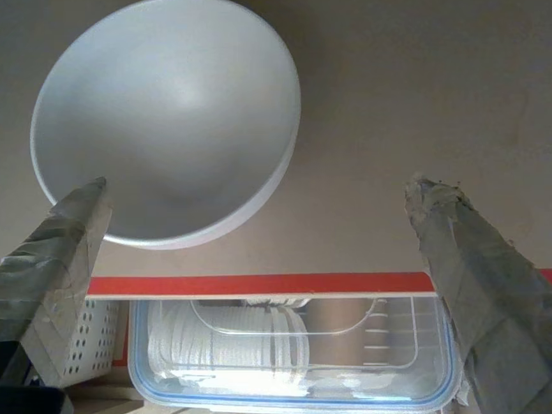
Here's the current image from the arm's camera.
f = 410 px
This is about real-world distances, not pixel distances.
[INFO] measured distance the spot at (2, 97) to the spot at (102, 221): 201 millimeters.
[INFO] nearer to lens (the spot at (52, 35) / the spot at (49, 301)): The spot at (49, 301).
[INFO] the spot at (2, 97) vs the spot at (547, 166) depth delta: 38 millimeters.
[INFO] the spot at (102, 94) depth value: 197 millimeters.
